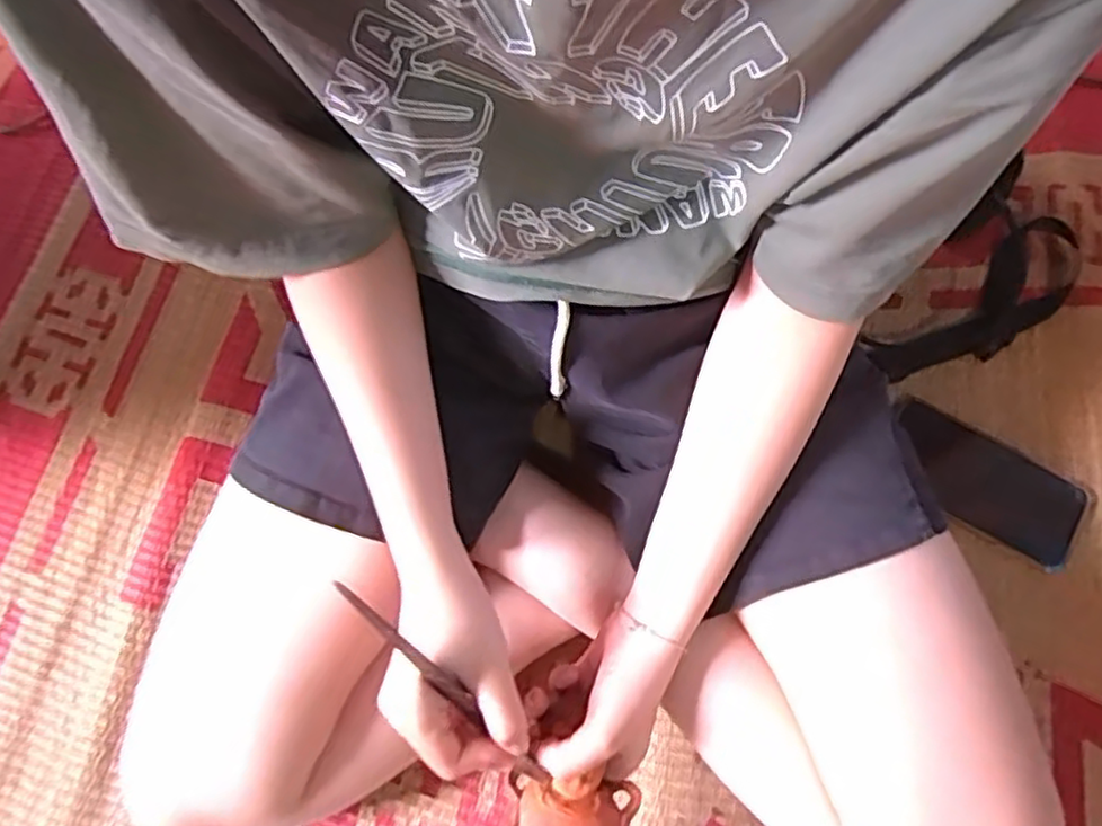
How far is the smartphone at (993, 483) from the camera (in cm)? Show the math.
Edge pixels: (896, 408), (1086, 511)
True size across the line of sight: about 18.0 cm
Size in the image = sqrt((1086 - 896)^2 + (511 - 408)^2) = 216 px
Focal length: about 760 px
Distance = focal length * true size / size in the image = 760 * 18.0 / 216 = 63.3 cm
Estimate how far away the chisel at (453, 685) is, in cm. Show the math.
Edge pixels: (341, 582), (546, 785)
True size across the line of sight: about 15.6 cm
Size in the image = sqrt((546 - 341)^2 + (785 - 582)^2) = 289 px
Distance = focal length * true size / size in the image = 760 * 15.6 / 289 = 41.0 cm
